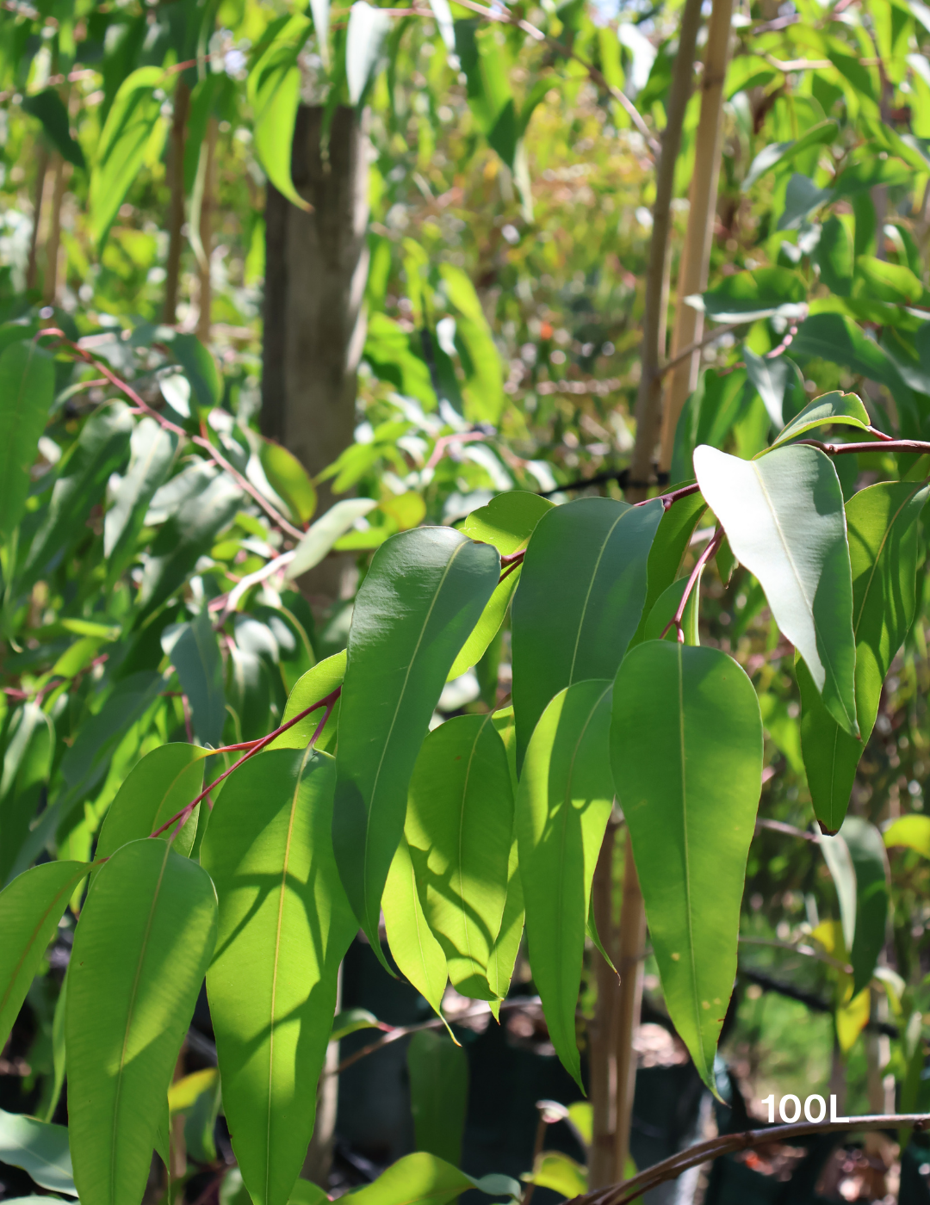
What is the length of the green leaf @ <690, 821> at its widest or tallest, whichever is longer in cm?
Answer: 11.8 cm
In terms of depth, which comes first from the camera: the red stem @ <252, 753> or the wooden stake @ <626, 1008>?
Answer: The red stem
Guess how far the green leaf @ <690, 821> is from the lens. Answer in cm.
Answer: 38.9 cm
